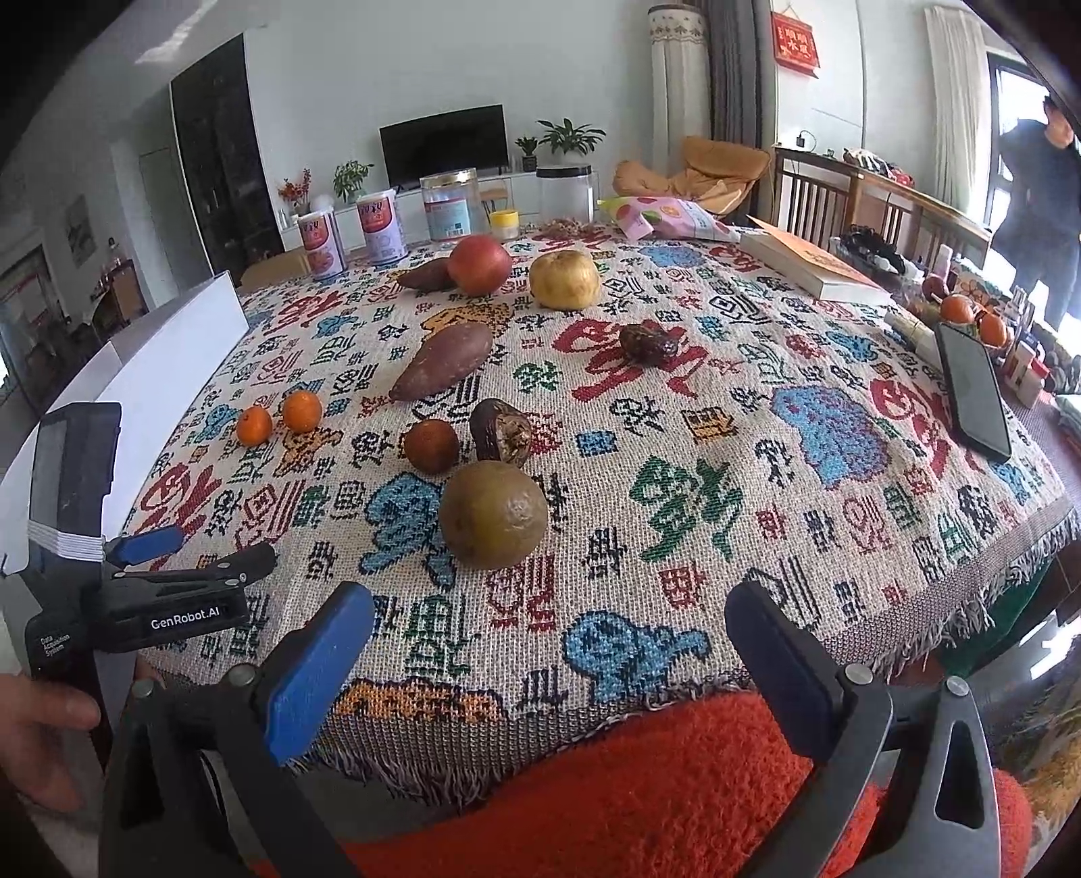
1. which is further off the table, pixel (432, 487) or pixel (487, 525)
Pixel (487, 525) is higher.
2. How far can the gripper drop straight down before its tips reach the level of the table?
The drop is 52 millimeters.
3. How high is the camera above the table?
The camera is at 170 millimeters.
